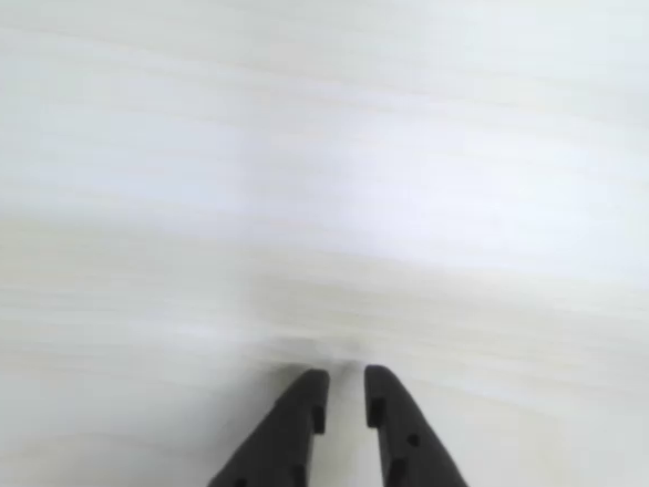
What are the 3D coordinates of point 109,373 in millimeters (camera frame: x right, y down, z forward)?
(-65, 39, 110)

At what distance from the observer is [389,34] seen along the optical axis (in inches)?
4.94

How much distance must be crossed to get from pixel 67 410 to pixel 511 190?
15.2cm

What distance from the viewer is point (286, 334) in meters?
0.117

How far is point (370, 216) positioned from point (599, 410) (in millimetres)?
96

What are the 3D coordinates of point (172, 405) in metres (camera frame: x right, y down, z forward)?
(-0.046, 0.050, 0.112)

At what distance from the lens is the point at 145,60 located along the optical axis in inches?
4.58

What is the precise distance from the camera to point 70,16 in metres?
0.114

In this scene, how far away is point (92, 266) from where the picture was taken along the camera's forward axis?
11.1 centimetres

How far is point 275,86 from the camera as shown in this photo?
121 millimetres

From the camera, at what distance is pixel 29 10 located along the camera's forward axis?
0.113 metres

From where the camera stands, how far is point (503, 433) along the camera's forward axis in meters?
0.123

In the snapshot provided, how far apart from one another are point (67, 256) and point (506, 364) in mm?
140

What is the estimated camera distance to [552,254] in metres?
0.128

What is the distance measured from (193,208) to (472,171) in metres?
0.088

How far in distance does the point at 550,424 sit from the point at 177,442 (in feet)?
0.382

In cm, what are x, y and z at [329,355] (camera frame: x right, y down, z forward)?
(0.2, 3.5, 11.8)

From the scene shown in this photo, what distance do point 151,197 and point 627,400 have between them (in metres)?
0.164
